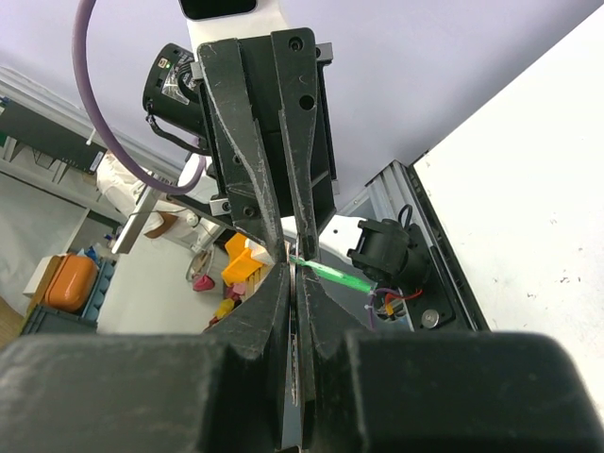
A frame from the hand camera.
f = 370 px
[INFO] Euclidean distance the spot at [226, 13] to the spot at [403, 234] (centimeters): 42
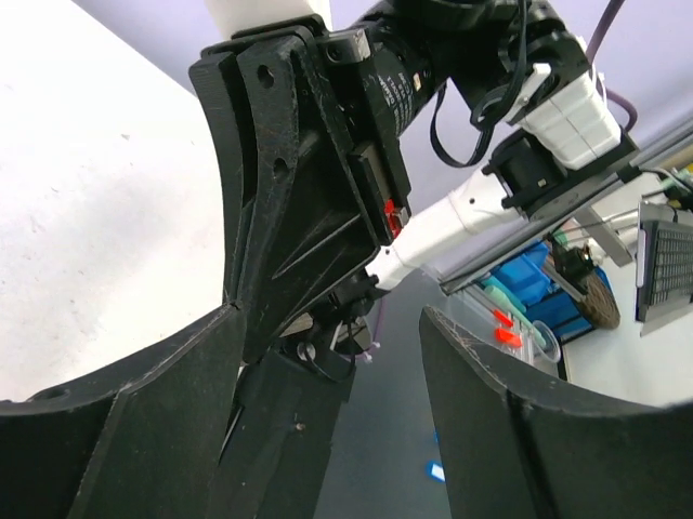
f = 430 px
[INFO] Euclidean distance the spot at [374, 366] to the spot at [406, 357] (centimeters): 8
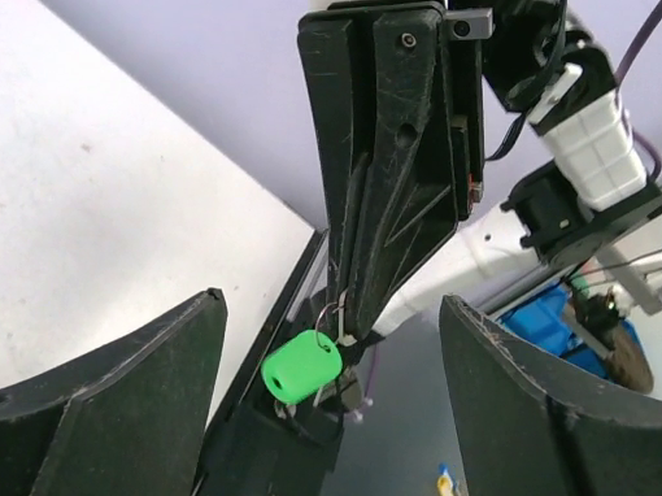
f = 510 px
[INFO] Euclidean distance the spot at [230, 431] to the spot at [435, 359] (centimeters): 42
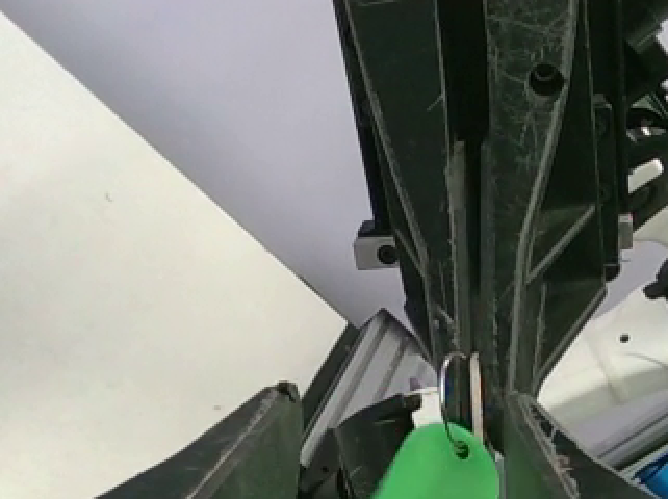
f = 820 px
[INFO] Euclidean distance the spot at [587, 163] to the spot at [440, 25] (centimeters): 5
